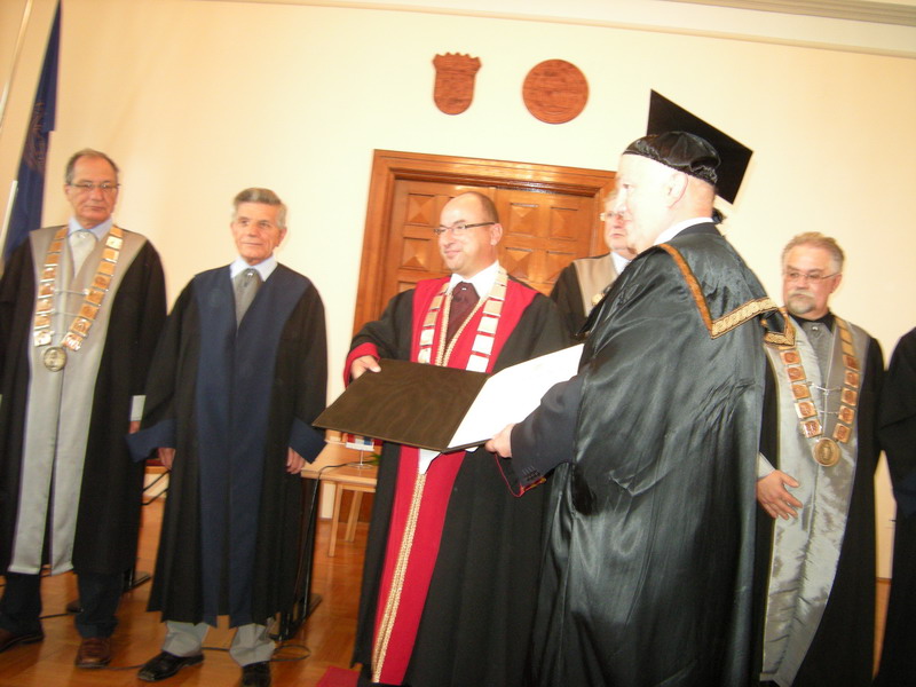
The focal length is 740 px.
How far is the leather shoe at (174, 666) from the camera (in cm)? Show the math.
Opposite edges: (144, 681), (202, 653)
Physical size across the line of sight ≈ 21.7 cm
Size in the image = √((202 − 144)² + (681 − 653)²) = 64 px
Depth = focal length × physical size / size in the image = 740 × 21.7 / 64 = 250.9 cm
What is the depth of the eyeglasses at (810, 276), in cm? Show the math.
Opposite edges: (783, 274), (834, 277)
Physical size across the line of sight ≈ 16.5 cm
Size in the image = √((834 − 783)² + (277 − 274)²) = 51 px
Depth = focal length × physical size / size in the image = 740 × 16.5 / 51 = 239.4 cm
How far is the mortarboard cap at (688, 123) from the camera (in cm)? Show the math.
Opposite edges: (647, 116), (744, 178)
Physical size across the line of sight ≈ 25.0 cm
Size in the image = √((744 − 647)² + (178 − 116)²) = 115 px
Depth = focal length × physical size / size in the image = 740 × 25.0 / 115 = 160.9 cm
